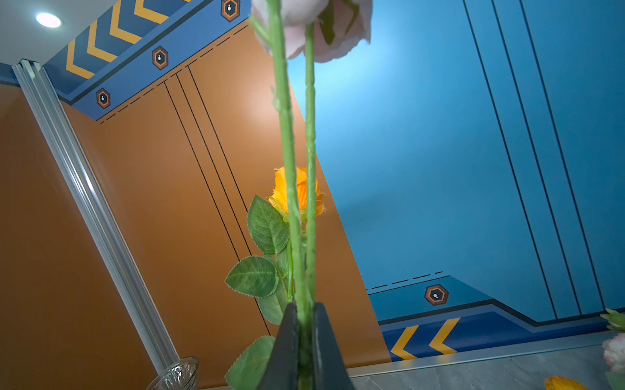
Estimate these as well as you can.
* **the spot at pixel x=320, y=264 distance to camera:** 19.9 inches
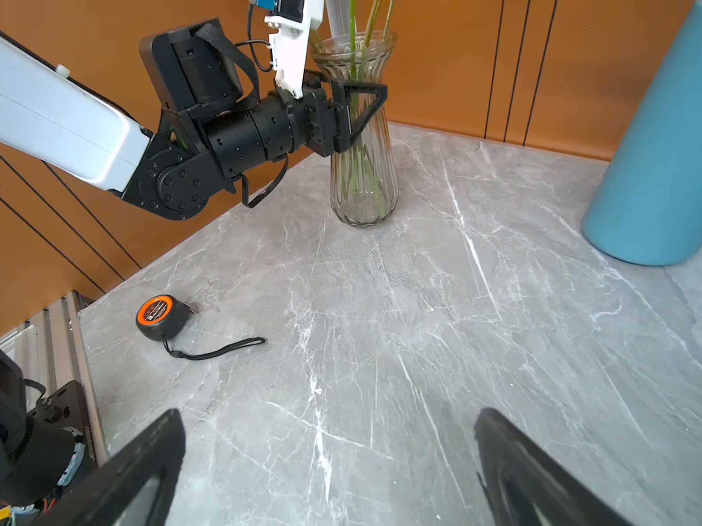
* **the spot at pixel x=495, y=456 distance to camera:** 3.5 inches
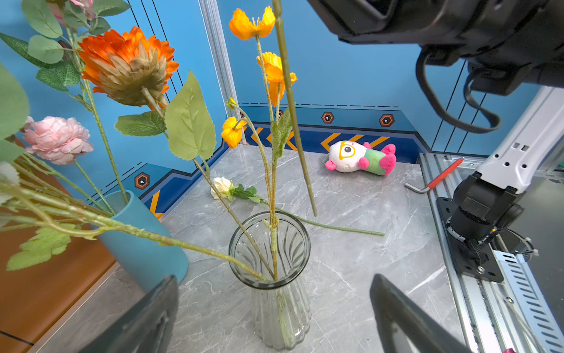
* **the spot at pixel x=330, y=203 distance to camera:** 22.1 inches
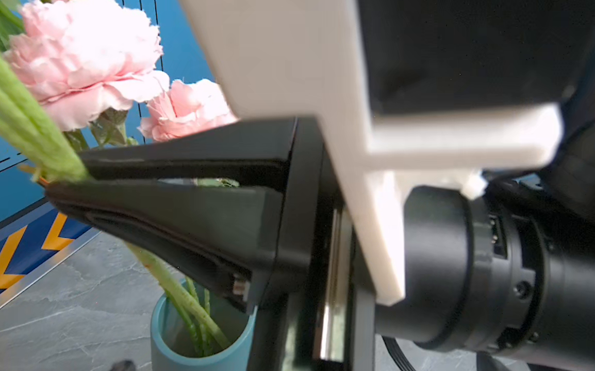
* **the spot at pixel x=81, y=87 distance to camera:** 6.2 inches
